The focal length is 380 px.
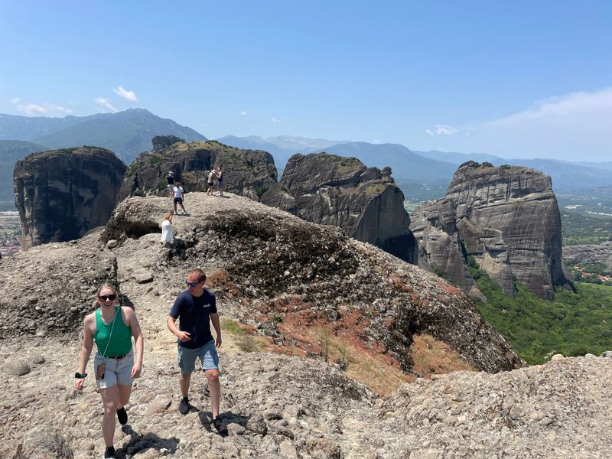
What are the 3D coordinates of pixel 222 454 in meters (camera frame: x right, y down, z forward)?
(-1.59, 4.30, 7.25)

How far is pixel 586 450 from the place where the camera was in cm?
780

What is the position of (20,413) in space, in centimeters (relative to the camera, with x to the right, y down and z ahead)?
(-670, 431, 888)

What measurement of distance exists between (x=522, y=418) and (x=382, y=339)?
440 inches

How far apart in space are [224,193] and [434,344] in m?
20.5

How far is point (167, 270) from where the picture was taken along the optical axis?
2066 cm

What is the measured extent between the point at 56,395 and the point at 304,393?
21.3ft

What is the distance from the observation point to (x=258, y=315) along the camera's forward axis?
62.0 ft

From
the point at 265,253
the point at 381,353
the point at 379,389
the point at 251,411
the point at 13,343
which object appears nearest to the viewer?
the point at 251,411

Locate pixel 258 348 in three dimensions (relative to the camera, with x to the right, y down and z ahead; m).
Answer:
(-1.78, 4.43, 14.12)

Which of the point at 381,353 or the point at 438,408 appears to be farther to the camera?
the point at 381,353

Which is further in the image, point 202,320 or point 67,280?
point 67,280

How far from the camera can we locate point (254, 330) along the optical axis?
1633 centimetres

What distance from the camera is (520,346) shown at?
3024 inches

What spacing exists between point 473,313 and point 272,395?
19207 mm

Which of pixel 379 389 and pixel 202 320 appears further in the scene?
pixel 379 389

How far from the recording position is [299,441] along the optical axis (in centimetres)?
877

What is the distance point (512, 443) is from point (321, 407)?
4.83 meters

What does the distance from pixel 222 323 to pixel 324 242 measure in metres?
11.0

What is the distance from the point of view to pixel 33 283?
556 inches

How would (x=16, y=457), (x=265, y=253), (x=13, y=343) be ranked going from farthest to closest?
(x=265, y=253) > (x=13, y=343) > (x=16, y=457)

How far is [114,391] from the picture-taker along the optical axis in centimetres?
680

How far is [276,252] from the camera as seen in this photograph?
2356cm
